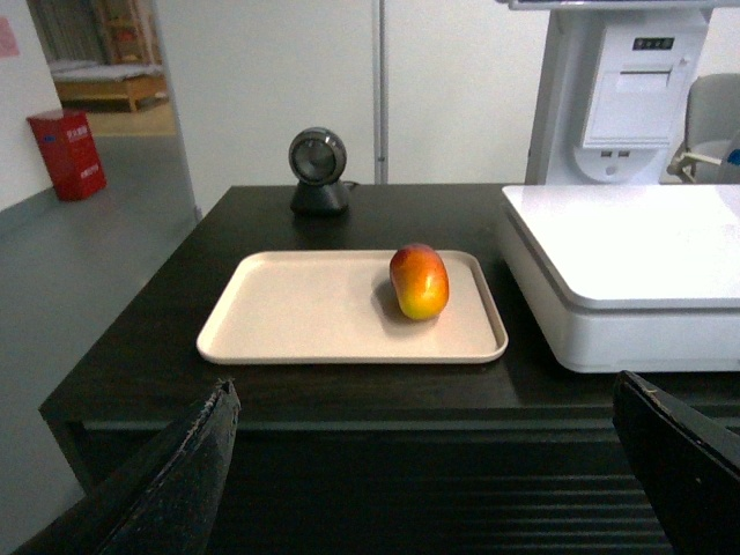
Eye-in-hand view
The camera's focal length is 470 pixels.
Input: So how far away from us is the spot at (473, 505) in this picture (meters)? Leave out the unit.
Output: 0.426
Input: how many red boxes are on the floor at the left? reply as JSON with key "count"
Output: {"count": 1}
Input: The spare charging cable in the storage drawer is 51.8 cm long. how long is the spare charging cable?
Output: The spare charging cable is 51.8 cm long.
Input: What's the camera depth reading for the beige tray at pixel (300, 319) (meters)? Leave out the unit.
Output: 0.497
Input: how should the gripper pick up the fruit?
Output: grip gently around the sides, don't squeeze
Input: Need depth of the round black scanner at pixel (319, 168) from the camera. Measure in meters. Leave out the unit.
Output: 0.732
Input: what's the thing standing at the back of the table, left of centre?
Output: It's a black device with a round head on a stand, like a scanner or webcam.
